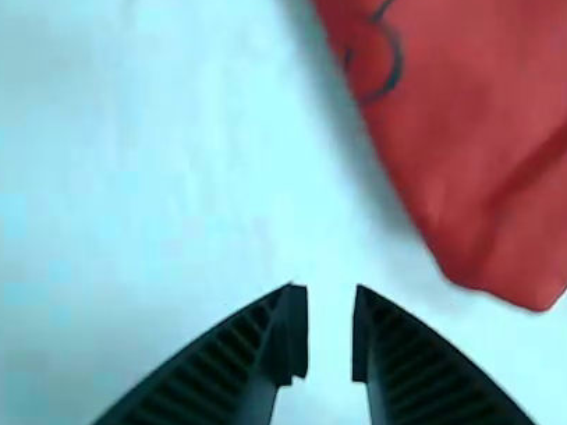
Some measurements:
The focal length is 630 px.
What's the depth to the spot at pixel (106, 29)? 7.7 inches
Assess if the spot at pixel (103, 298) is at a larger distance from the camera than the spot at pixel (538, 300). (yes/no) Yes
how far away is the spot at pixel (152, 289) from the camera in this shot 8.9 inches
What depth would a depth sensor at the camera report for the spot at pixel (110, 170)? 8.3 inches
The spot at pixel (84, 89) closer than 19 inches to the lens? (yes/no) Yes
